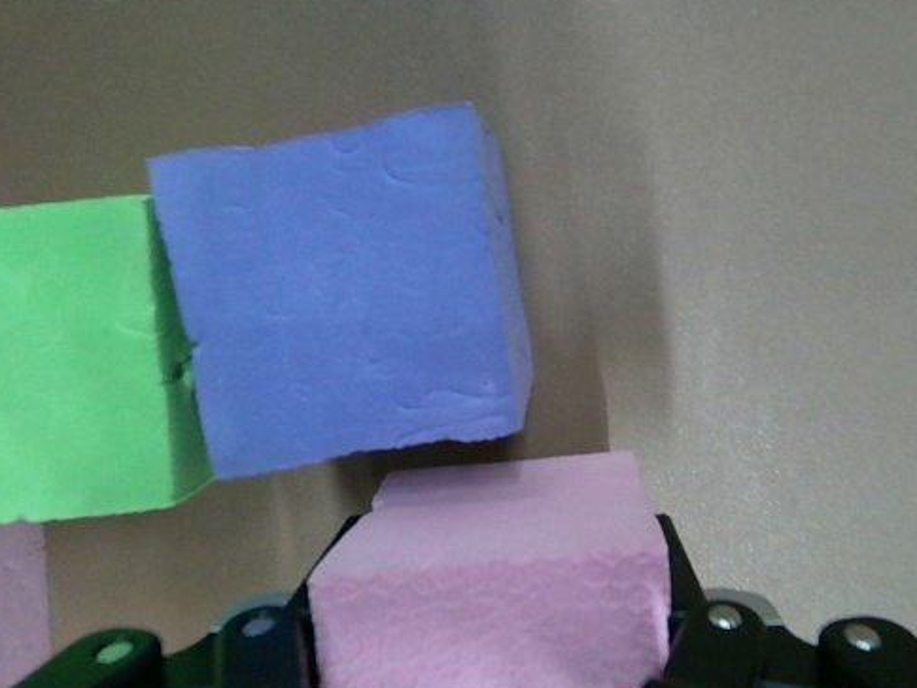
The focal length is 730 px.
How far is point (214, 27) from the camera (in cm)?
18.9
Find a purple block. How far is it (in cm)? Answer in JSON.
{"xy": [346, 278], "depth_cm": 13.1}
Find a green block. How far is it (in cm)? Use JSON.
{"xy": [72, 405], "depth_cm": 12.7}
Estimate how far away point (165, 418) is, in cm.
13.0
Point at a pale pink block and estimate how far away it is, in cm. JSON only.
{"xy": [498, 596], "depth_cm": 11.6}
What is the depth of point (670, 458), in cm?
19.8
